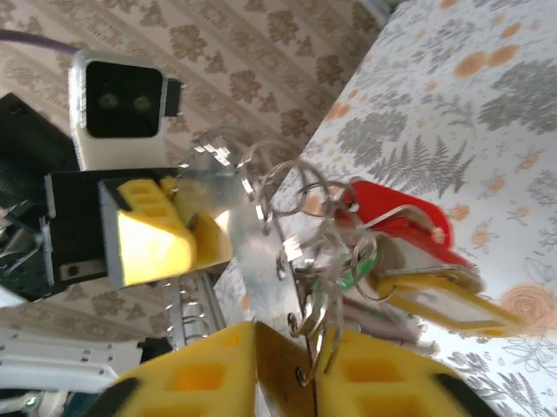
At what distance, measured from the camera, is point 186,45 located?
2.119ft

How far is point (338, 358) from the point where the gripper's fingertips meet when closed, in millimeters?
27

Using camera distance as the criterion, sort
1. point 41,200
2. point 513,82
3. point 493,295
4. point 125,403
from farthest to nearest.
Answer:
1. point 513,82
2. point 493,295
3. point 41,200
4. point 125,403

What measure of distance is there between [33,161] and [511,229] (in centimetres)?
38.8

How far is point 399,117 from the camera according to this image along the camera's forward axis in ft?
1.674

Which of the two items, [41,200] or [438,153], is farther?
[438,153]

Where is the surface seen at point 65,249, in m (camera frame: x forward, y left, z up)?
(0.181, 0.116, -0.022)

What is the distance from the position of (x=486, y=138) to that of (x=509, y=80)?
78 mm

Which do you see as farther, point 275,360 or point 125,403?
point 275,360

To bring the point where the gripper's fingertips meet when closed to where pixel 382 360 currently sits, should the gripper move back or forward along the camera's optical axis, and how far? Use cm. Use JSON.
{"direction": "back", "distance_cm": 2.4}

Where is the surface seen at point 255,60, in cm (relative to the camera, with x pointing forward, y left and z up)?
(69.8, 5.3, 30.5)

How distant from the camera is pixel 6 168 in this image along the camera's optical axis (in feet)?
0.702

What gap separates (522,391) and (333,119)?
52.8 centimetres

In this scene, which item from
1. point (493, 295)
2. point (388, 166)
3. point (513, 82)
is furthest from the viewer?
point (388, 166)

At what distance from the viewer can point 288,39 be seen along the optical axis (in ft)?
2.321

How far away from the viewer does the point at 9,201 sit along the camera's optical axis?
23.3 cm

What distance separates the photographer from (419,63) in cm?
53.4

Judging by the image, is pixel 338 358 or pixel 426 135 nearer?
pixel 338 358

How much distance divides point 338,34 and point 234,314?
626 millimetres

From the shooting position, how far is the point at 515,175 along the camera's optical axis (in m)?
0.329

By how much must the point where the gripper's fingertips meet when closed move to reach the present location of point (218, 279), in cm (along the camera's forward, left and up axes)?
(69.7, 14.8, -13.0)

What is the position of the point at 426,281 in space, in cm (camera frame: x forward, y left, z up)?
(10.4, -4.4, -2.2)

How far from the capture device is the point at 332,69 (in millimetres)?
762

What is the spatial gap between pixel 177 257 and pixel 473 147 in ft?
1.201

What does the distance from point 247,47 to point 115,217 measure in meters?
0.626

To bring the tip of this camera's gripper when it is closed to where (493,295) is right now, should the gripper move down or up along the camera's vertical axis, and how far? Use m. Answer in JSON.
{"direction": "down", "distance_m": 0.041}

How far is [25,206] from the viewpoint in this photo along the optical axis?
0.232m
